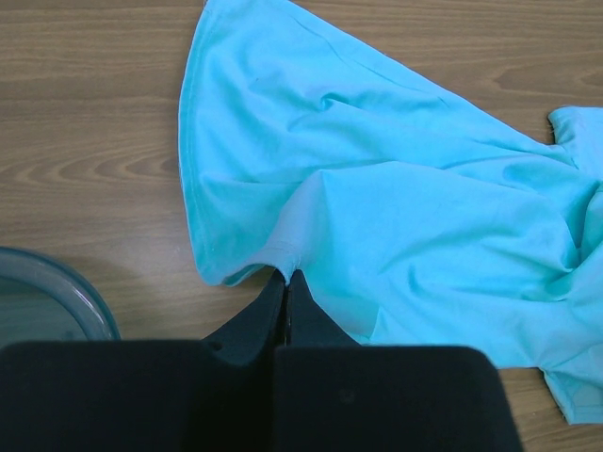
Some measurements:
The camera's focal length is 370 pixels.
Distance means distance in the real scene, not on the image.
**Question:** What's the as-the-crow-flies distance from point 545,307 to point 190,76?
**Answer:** 37.2 centimeters

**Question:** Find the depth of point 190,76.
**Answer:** 30.8 centimeters

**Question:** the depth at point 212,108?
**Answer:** 30.6 centimeters

